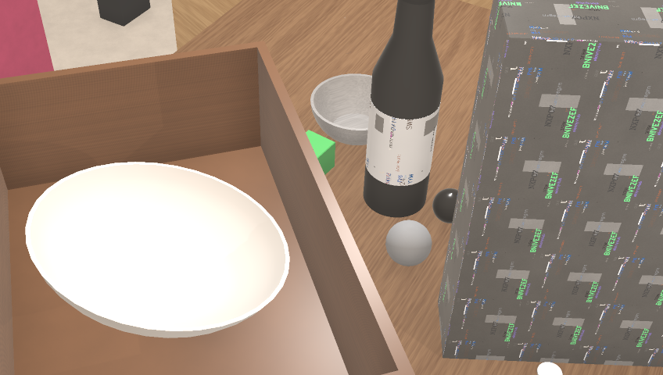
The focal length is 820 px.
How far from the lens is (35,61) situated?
206.0cm

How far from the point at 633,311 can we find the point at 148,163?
382 mm

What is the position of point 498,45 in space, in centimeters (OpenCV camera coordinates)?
(9.6, -8.2, 47.4)

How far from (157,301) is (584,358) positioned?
0.33m

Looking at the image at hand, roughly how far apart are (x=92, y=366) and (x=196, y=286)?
111 millimetres

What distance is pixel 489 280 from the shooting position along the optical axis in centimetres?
58.3

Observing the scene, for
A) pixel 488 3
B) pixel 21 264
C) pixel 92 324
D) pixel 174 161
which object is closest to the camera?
pixel 92 324

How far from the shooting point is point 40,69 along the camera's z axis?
2.08 meters

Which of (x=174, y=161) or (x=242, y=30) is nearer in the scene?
(x=174, y=161)

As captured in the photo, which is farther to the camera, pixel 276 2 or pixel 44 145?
pixel 276 2

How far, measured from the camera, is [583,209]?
53.4cm

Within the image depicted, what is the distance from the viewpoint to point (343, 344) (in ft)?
2.06

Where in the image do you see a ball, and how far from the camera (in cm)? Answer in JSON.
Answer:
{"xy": [445, 205], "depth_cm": 73.8}

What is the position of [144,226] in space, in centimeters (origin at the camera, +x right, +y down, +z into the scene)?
(-14.4, 3.0, 63.4)

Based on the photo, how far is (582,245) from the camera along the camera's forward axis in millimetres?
557

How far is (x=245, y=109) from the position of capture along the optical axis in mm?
792

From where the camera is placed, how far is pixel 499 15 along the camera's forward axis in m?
0.47

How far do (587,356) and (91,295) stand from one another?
0.38 m
